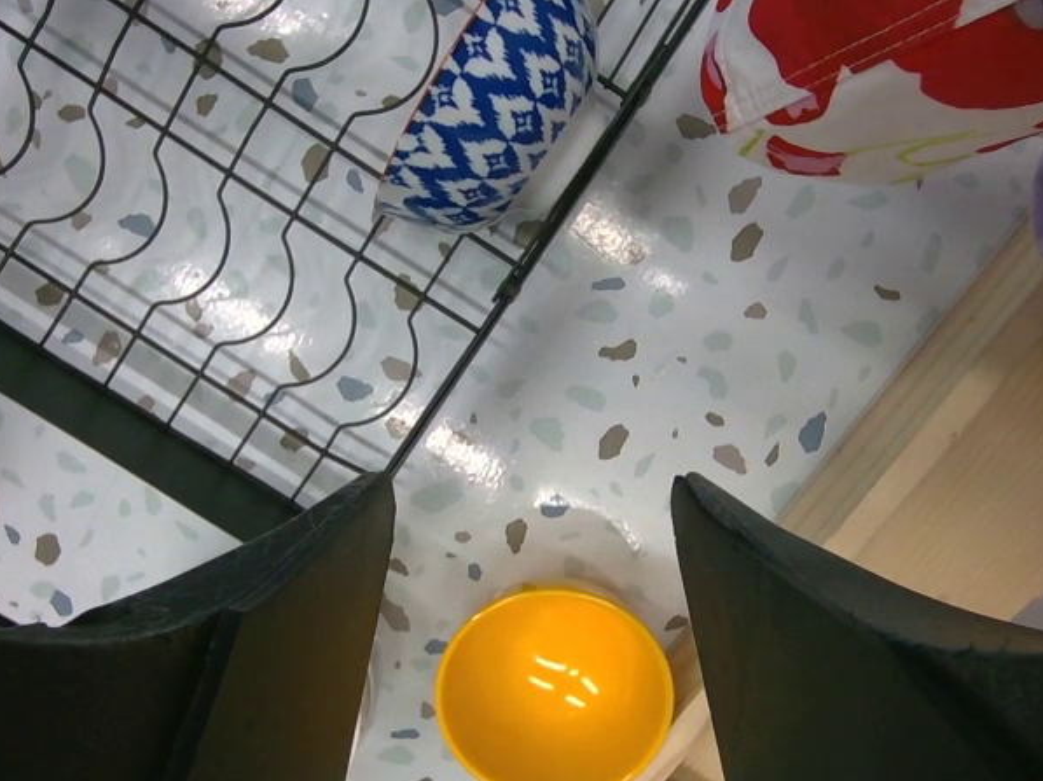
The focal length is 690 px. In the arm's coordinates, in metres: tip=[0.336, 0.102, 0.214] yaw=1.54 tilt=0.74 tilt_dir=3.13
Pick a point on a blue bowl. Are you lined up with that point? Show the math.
Blue bowl: at (516, 76)
Spot straight below the gripper: (541, 381)
Gap right in the picture ≈ -0.006 m
Gap up in the picture ≈ 0.111 m
Picture right, in the arm's axes = (cos(yaw), sin(yaw)) = (cos(1.54), sin(1.54)) = (0.031, 1.000)
Picture up, in the arm's axes = (-sin(yaw), cos(yaw)) = (-1.000, 0.031)
Move = gap right × picture right + gap up × picture up = -0.006 × (0.031, 1.000) + 0.111 × (-1.000, 0.031) = (-0.111, -0.003) m
New position = tip + move = (0.336, 0.102) + (-0.111, -0.003) = (0.225, 0.099) m
Length of the move = √((-0.111)² + (-0.003)²) = 0.111 m
Lined up (within 0.02 m)? 0.111 ≥ 0.02, so no
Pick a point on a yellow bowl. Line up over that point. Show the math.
Yellow bowl: at (554, 685)
Spot straight below the gripper: (541, 381)
Gap right in the picture ≈ 0.007 m
Gap up in the picture ≈ -0.156 m
Picture right, in the arm's axes = (cos(yaw), sin(yaw)) = (cos(1.54), sin(1.54)) = (0.031, 1.000)
Picture up, in the arm's axes = (-sin(yaw), cos(yaw)) = (-1.000, 0.031)
Move = gap right × picture right + gap up × picture up = 0.007 × (0.031, 1.000) + (-0.156) × (-1.000, 0.031) = (0.156, 0.002) m
New position = tip + move = (0.336, 0.102) + (0.156, 0.002) = (0.492, 0.104) m
Length of the move = √(0.156² + 0.002²) = 0.156 m
Lined up before the move (within 0.02 m)? 0.156 ≥ 0.02, so no
